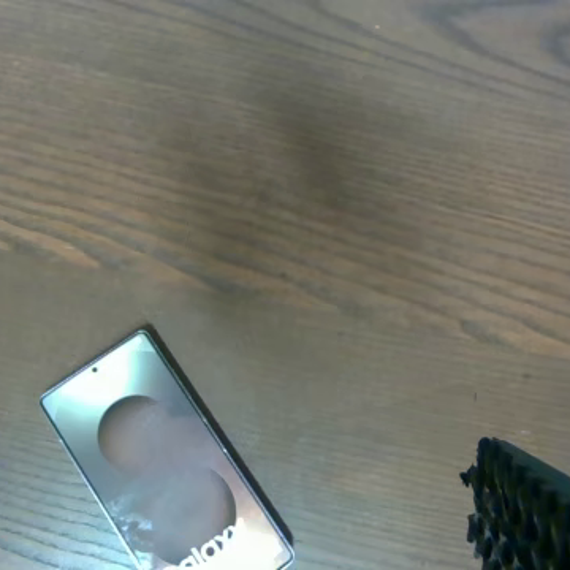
### Looking at this wrist-camera photo, should the end effector go up or down to be pointed right at the phone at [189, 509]?
A) down
B) up
A)

### Can you confirm the phone lies to the right of the end effector?
A) Yes
B) No
B)

### Project the fingertip-to-phone vector onto the approach axis: how long is it?
A) 14.2 cm
B) 27.2 cm
A)

